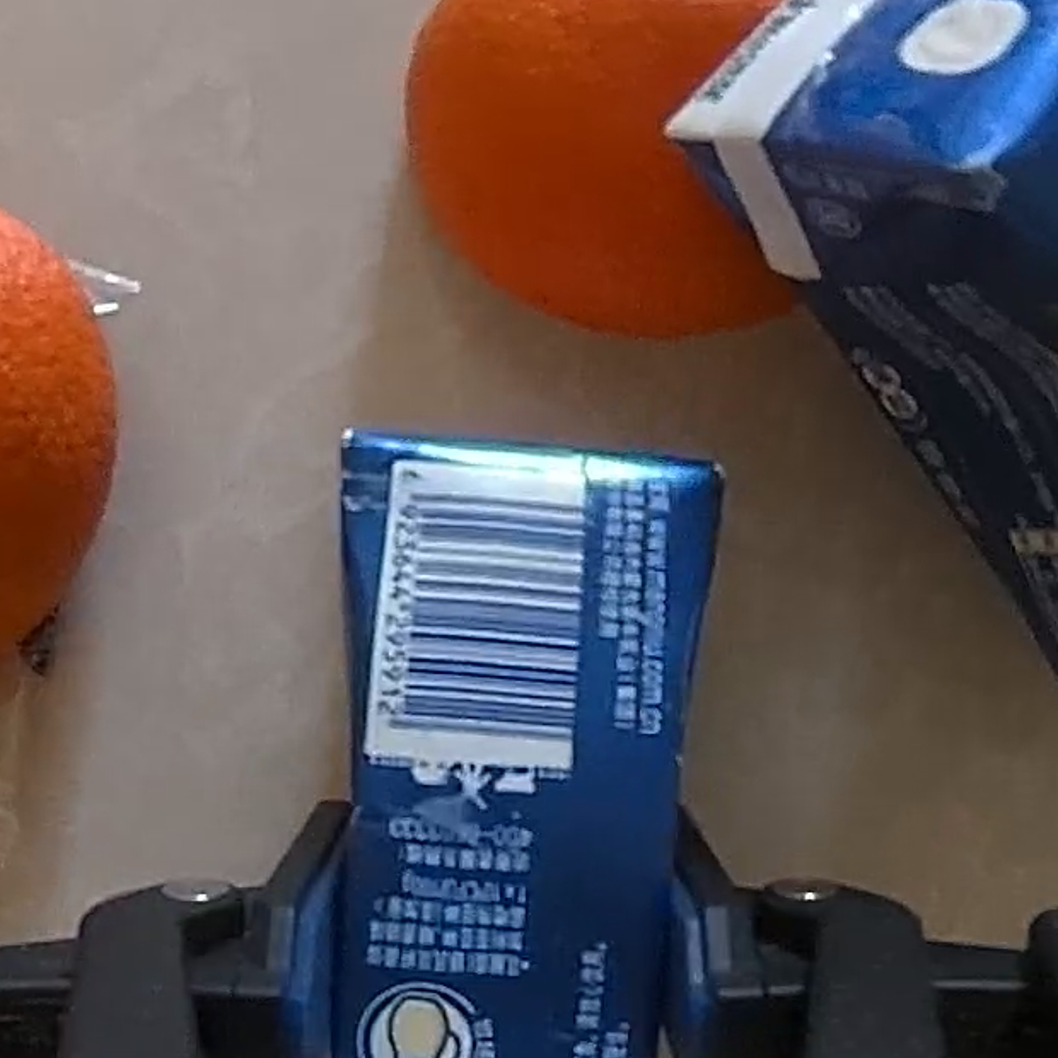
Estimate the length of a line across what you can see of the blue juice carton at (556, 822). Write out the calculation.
Physical span: about 3.4 cm
Endpoints: (353, 805), (674, 833)
Span in pixels = sqrt((674 - 353)^2 + (833 - 805)^2) = 322 px
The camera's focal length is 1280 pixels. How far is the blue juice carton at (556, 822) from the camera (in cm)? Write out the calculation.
Depth = focal length * physical span / span in pixels = 1280 * 3.4 / 322 = 13.5 cm
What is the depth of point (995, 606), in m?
0.207
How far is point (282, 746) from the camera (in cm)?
19.9
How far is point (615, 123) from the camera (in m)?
0.183
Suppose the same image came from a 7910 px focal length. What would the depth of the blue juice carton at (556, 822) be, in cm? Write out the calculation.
Depth = focal length * physical span / span in pixels = 7910 * 3.4 / 322 = 83.5 cm
